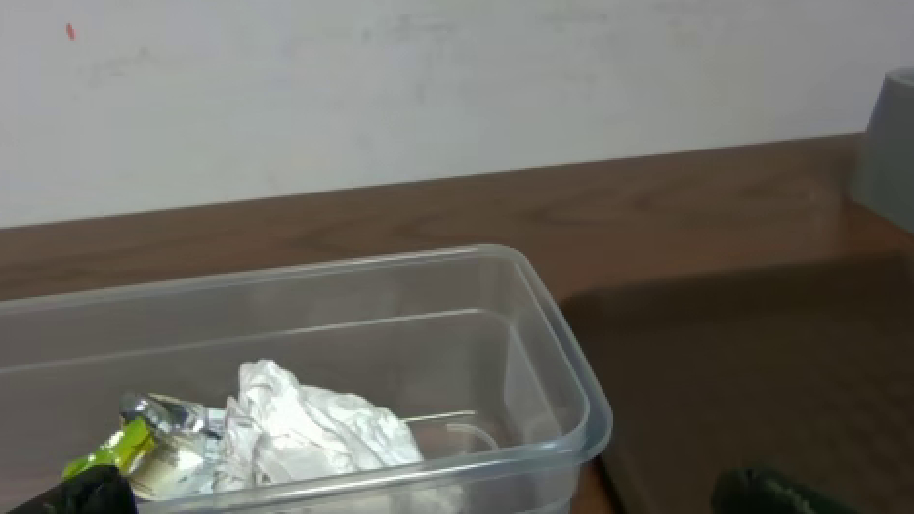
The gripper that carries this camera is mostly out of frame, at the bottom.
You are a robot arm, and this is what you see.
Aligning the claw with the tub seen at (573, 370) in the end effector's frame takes 5 centimetres right and 5 centimetres down.
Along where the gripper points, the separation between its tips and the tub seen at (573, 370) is 11 centimetres.
